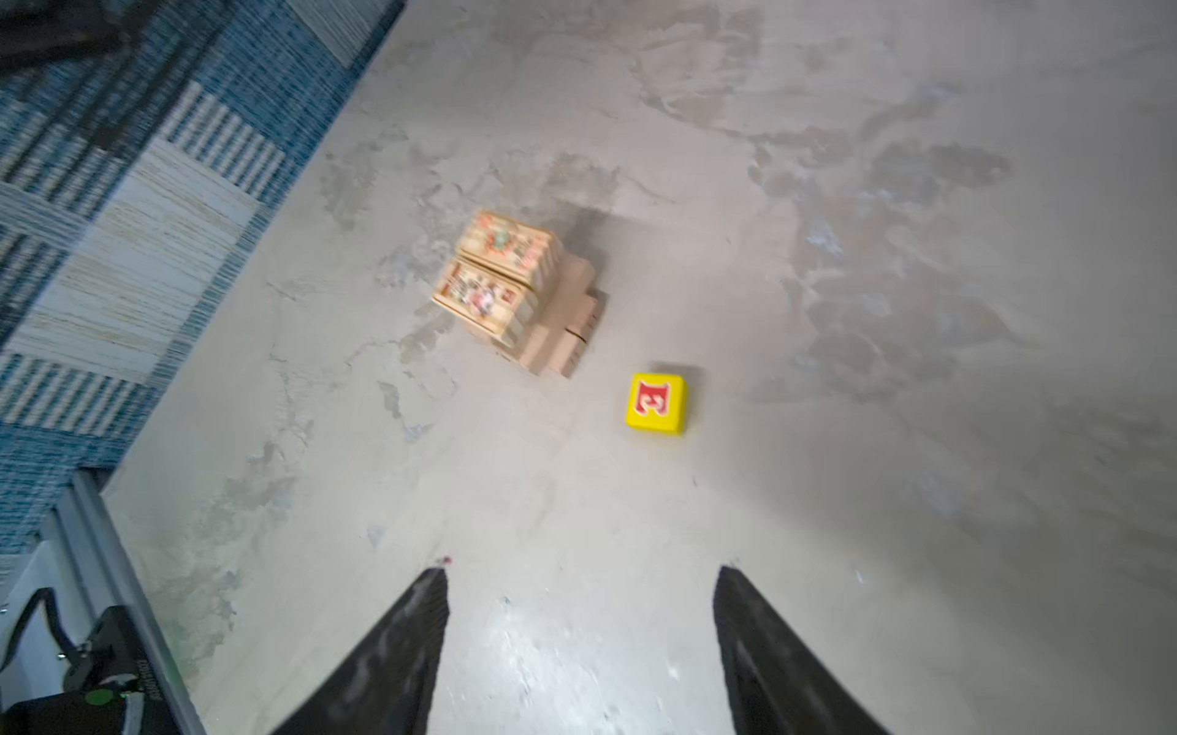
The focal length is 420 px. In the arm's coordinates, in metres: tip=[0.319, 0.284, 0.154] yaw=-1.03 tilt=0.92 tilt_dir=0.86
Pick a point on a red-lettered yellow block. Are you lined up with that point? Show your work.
Red-lettered yellow block: pixel (656, 411)
Going straight down, the gripper lands at: (681, 567)
Offset right in the image ≈ -0.003 m
Offset up in the image ≈ 0.073 m
Image right, in the arm's axes = (cos(yaw), sin(yaw)) = (cos(-1.03), sin(-1.03)) = (0.515, -0.857)
Image up, in the arm's axes = (-sin(yaw), cos(yaw)) = (0.857, 0.515)
Move = offset right * image right + offset up * image up = -0.003 * (0.515, -0.857) + 0.073 * (0.857, 0.515) = (0.061, 0.040) m
Target = tip + move = (0.319, 0.284) + (0.061, 0.040) = (0.380, 0.324) m
Length of the move = sqrt(0.061^2 + 0.040^2) = 0.073 m
Lined up (within 0.02 m)? 0.073 >= 0.02, so no
